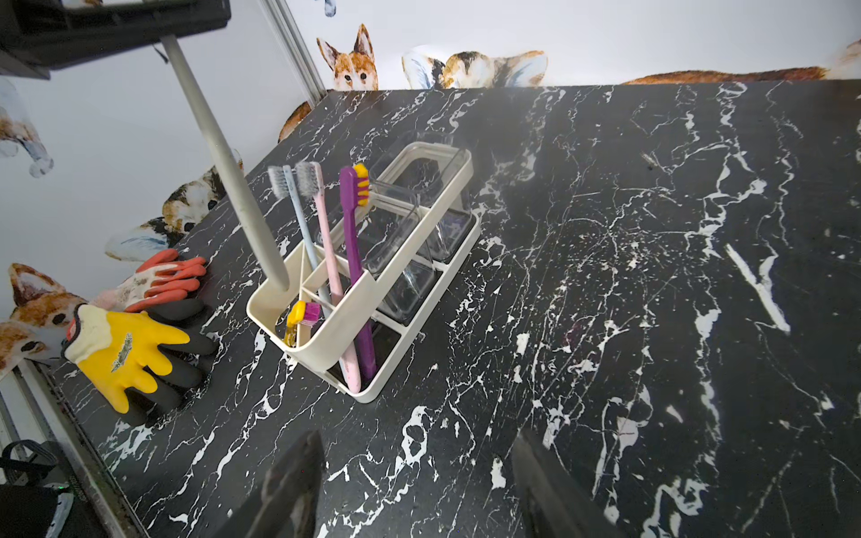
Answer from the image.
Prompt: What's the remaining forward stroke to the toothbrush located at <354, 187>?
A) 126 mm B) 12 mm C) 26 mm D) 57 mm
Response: A)

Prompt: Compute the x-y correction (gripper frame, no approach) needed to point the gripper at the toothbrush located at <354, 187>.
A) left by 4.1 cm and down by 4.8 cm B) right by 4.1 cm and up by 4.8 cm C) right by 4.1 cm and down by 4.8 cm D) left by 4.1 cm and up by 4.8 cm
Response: D)

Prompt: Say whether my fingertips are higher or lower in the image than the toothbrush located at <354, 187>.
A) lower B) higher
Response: A)

